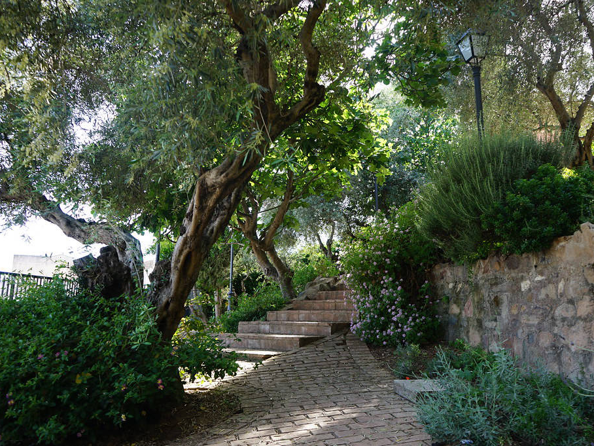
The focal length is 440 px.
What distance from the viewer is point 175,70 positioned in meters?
3.71

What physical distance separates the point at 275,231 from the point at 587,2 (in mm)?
7233

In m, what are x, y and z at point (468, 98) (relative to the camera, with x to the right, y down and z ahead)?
(3.57, -2.59, 9.05)

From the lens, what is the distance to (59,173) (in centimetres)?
536

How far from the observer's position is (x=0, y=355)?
363cm

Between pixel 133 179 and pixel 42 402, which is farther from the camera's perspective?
pixel 133 179

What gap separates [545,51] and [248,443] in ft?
26.1

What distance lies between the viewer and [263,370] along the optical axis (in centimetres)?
627

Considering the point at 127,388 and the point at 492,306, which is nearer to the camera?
the point at 127,388

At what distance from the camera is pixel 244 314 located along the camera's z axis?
10.6 metres

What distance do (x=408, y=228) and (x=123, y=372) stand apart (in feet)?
15.8

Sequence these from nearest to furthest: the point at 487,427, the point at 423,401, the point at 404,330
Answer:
the point at 487,427, the point at 423,401, the point at 404,330

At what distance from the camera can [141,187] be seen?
6038mm

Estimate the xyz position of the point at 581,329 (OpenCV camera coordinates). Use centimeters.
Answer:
(247, 92, 376)

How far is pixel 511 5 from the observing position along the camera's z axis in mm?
5603

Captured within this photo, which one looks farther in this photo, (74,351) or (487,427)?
(74,351)

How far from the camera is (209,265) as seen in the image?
47.1 ft

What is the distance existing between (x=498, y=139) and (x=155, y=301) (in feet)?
14.2

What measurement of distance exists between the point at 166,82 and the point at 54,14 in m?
1.82

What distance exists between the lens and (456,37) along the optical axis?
22.4ft

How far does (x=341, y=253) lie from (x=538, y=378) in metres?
5.02

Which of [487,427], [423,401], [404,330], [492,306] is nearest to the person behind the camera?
[487,427]

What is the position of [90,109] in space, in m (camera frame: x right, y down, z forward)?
(-2.55, -1.40, 5.49)
